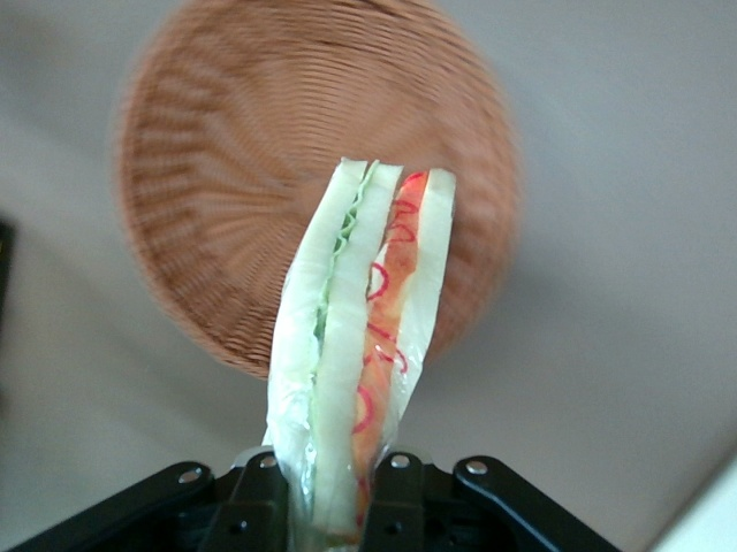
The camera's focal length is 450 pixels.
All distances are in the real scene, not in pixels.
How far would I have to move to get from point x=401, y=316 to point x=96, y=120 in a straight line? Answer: 39.3 cm.
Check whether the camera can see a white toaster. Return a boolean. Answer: False
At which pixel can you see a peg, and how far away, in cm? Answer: Not visible.
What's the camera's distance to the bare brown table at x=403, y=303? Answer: Bare brown table not found.
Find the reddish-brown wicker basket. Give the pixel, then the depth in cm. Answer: x=230, y=173, 36.5 cm
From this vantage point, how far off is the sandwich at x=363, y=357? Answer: 12.2 cm.
